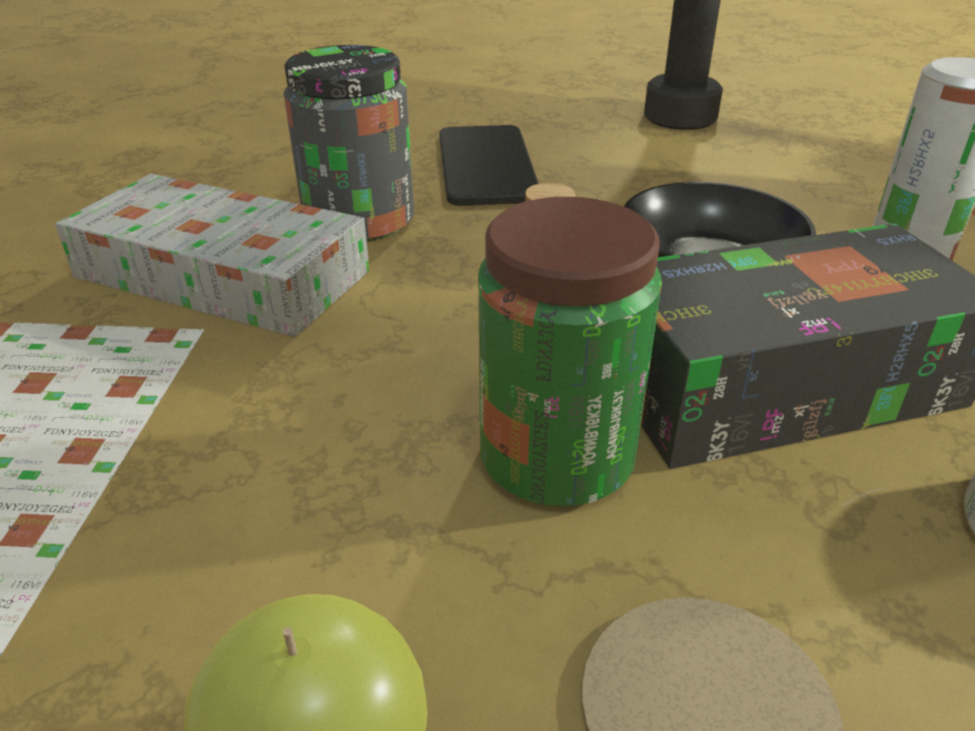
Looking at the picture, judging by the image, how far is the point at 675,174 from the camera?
67.7cm

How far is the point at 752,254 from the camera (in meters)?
0.430

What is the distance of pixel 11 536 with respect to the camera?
1.174 ft

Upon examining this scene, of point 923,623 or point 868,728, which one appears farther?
point 923,623

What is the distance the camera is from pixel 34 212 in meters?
0.622

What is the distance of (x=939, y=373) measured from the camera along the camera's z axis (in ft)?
1.327

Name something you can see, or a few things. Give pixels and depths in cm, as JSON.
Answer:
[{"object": "jar", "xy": [351, 134], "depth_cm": 52.7}]

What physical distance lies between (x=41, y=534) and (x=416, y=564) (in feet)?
0.559

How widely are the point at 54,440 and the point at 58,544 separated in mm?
76

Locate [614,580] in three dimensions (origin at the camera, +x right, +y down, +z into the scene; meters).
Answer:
(0.054, 0.091, 0.338)

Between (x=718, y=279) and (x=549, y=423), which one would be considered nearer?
(x=549, y=423)

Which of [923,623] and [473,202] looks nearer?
[923,623]

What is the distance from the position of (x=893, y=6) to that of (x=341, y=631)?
126.6 centimetres

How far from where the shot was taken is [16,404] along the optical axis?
433mm

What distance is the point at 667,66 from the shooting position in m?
0.752

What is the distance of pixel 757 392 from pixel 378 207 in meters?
0.303

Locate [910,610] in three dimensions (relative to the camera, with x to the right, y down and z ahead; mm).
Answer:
(172, 100, 326)

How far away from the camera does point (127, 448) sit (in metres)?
0.404
